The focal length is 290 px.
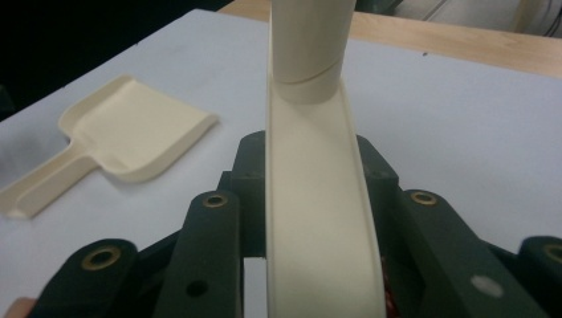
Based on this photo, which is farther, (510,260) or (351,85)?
(351,85)

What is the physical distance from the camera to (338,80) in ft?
0.311

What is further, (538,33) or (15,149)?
(538,33)

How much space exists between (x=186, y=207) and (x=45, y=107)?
0.300m

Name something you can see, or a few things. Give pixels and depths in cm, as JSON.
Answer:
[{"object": "hand brush", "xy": [318, 219], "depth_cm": 7.1}]

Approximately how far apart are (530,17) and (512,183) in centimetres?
142.2

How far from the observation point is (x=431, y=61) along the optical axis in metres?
0.281

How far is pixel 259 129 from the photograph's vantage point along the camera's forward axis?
10.49 inches

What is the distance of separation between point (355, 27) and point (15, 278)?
1.440 ft

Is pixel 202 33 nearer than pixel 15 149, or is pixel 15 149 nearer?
pixel 15 149

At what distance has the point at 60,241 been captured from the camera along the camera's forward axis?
0.743 feet

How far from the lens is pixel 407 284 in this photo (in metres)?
0.068

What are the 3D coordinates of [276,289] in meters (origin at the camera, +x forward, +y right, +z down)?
(0.062, -0.001, 0.028)

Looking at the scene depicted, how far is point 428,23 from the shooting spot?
1.200ft

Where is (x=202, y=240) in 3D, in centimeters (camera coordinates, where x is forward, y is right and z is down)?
(6.0, -1.6, 1.7)

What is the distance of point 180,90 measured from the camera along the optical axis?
0.337 m

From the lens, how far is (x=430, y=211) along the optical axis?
2.68 inches

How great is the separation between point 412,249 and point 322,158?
3.2 cm
